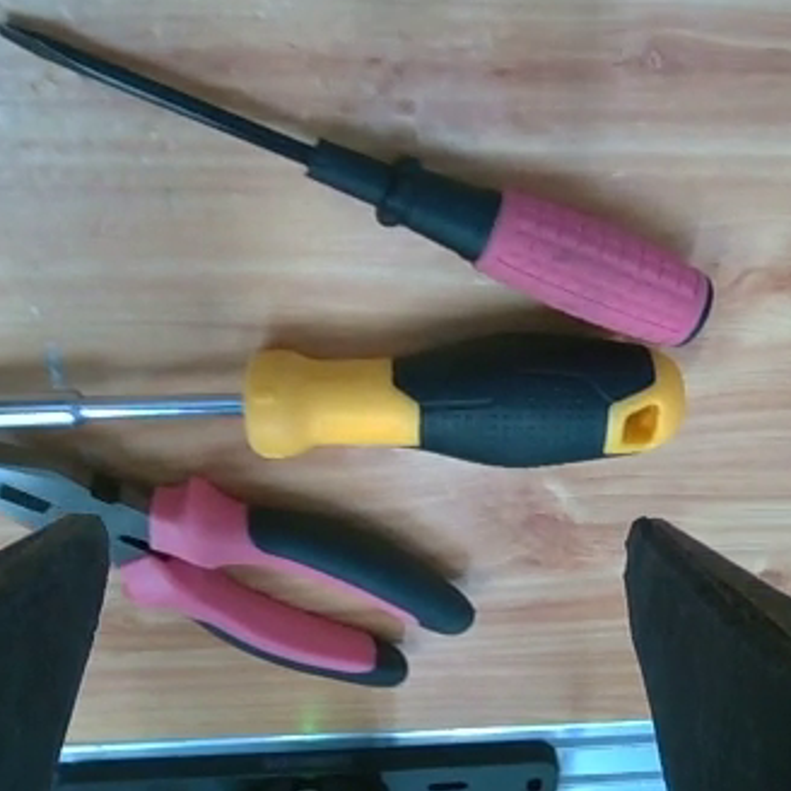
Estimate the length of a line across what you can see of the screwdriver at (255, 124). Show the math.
Actual size ≈ 16.0 cm
Edges: (11, 20), (705, 317)
Apparent size = √((705 − 11)² + (317 − 20)²) = 755 px
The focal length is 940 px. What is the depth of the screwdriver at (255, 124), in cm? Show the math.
Depth = focal length × actual size ÷ apparent size = 940 × 16.0 ÷ 755 = 19.9 cm
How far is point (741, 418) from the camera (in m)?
0.265
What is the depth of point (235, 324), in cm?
23.5
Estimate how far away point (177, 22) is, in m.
0.187
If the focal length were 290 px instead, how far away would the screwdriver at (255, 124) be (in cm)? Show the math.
Depth = focal length × actual size ÷ apparent size = 290 × 16.0 ÷ 755 = 6.1 cm
